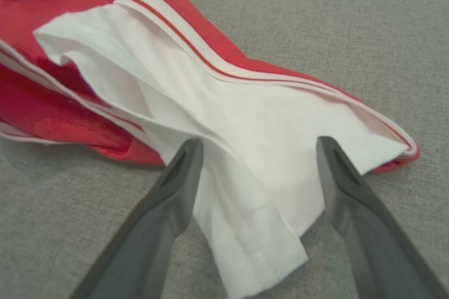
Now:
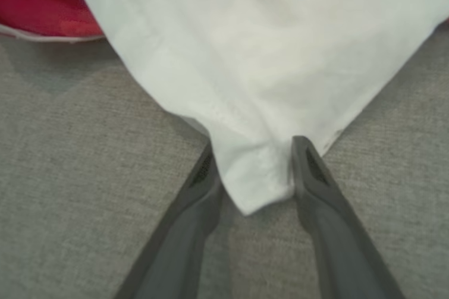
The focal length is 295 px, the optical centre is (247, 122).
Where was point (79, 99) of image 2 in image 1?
[45, 199]
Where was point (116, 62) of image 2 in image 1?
[86, 165]
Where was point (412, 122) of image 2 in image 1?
[327, 262]
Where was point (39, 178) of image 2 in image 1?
out of view
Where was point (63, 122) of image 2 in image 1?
[27, 220]
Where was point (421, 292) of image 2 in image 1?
out of view
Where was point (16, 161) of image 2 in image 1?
out of view
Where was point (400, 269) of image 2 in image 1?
out of view
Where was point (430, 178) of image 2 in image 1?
out of view
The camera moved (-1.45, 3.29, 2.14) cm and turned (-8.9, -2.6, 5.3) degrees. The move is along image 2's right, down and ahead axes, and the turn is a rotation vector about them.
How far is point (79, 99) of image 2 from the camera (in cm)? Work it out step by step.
In image 1: (45, 199)
Lens distortion: small
With the camera's turn undone = (45, 199) rotated by (8.9, 2.6, -5.3) degrees = (75, 167)
Shift in y = 167 - 99 = 68 px
Pixels from centre = 167 - 122 = 45 px
Depth = (focal length · move down - pixels from centre · move ahead) / shift = (295 · 3.29 - 45 · 2.14) / 68 = (970.55 - 96.3) / 68 = 874.25 / 68 = 12.9 cm
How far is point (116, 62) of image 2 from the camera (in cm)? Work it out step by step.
In image 1: (86, 165)
Lens distortion: small
With the camera's turn undone = (86, 165) rotated by (8.9, 2.6, -5.3) degrees = (107, 132)
Shift in y = 132 - 62 = 70 px
Pixels from centre = 132 - 122 = 10 px
Depth = (focal length · move down - pixels from centre · move ahead) / shift = (295 · 3.29 - 10 · 2.14) / 70 = (970.55 - 21.4) / 70 = 949.15 / 70 = 13.6 cm
